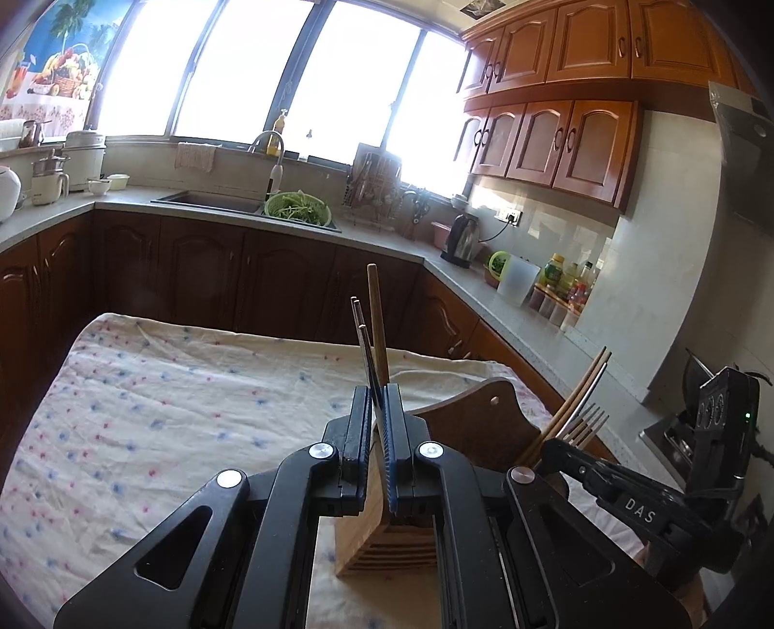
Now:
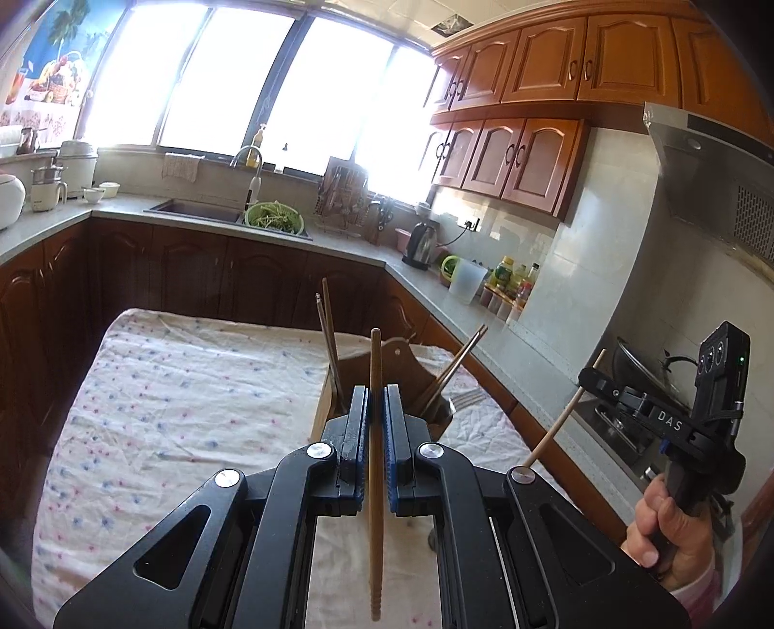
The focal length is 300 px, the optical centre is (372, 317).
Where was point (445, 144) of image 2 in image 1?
[484, 131]
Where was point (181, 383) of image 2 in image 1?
[152, 423]
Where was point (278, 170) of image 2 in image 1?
[302, 158]
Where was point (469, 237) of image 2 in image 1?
[512, 233]
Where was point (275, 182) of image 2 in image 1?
[299, 171]
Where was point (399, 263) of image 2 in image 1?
[438, 259]
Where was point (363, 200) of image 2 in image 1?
[396, 190]
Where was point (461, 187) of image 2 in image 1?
[504, 175]
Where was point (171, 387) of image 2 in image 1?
[138, 427]
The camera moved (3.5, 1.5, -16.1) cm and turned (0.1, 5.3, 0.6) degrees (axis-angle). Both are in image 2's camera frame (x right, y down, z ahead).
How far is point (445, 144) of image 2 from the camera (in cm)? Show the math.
Same point in image 1: (484, 131)
Lens distortion: too large to triangulate
Depth ≈ 149.0 cm
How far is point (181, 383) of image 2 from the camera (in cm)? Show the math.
Same point in image 1: (152, 423)
Lens distortion: too large to triangulate
Depth ≈ 38.1 cm
